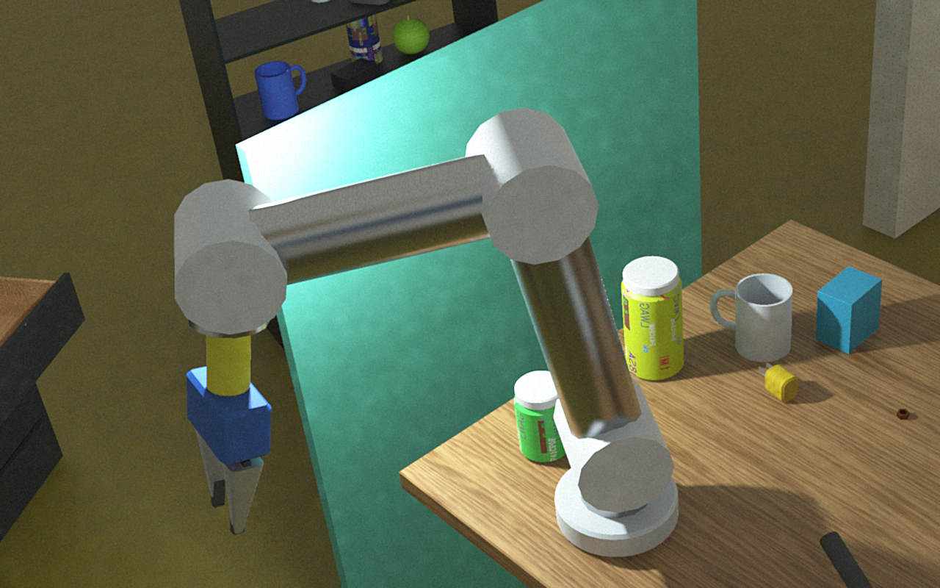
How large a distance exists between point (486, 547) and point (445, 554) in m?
0.555

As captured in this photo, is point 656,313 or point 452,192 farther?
point 656,313

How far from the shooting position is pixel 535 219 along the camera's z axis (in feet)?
4.282

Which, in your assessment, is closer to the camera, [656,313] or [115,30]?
[656,313]

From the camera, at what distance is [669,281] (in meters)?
1.726

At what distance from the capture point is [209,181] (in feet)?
12.338

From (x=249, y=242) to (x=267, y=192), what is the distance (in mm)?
363

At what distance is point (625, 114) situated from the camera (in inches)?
79.99

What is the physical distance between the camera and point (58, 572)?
2.627 meters

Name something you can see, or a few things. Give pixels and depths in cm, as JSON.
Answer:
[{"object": "mug", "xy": [759, 316], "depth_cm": 177.4}, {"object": "block", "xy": [848, 309], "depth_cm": 177.1}]

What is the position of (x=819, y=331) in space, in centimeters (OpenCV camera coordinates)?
(45.6, 4.9, 182.8)

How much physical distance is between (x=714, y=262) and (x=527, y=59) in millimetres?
1445

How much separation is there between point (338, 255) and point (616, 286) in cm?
91.3

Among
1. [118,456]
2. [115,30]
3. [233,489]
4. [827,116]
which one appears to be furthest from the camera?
[115,30]

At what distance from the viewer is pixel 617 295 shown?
219.0 centimetres

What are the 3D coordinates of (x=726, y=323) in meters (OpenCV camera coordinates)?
(0.338, 0.038, 1.848)

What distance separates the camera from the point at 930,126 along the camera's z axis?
10.155ft

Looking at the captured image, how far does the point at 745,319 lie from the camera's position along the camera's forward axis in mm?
1790
